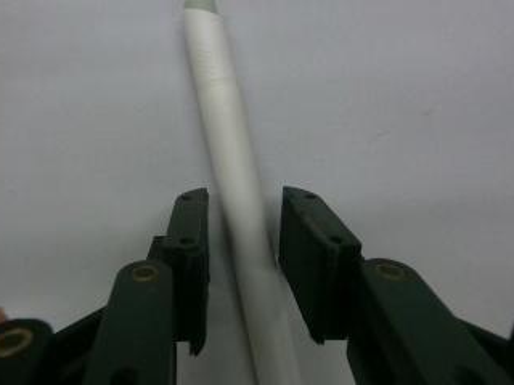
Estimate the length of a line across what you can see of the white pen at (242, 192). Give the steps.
True size ≈ 1.2 cm
Endpoints: (221, 197), (259, 189)
Size in pixels = √((259 − 221)² + (197 − 189)²) = 39 px
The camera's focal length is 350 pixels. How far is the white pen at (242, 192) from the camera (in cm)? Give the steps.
Distance = focal length × true size ÷ size in pixels = 350 × 1.2 ÷ 39 = 10.8 cm
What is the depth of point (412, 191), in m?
0.12
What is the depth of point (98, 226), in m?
0.11
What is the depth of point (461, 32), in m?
0.12
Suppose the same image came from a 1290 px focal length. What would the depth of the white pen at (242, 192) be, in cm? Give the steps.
Distance = focal length × true size ÷ size in pixels = 1290 × 1.2 ÷ 39 = 39.7 cm
